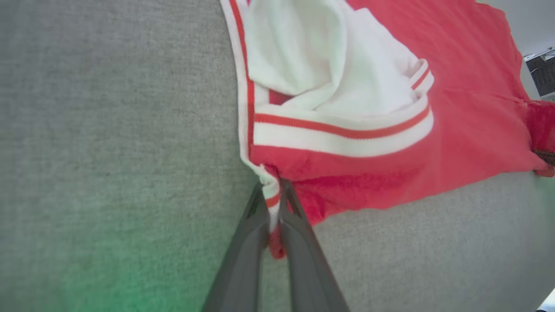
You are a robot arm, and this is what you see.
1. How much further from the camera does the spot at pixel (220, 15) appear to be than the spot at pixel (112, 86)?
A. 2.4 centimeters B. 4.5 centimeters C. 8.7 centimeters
A.
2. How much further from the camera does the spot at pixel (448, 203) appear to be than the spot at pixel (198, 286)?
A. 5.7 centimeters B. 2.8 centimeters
A.
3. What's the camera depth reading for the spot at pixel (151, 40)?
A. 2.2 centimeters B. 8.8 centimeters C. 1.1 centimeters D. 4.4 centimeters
B.
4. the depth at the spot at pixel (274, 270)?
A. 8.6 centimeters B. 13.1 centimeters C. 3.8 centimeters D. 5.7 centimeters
A.
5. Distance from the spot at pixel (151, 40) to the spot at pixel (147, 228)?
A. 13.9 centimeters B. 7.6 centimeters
B.
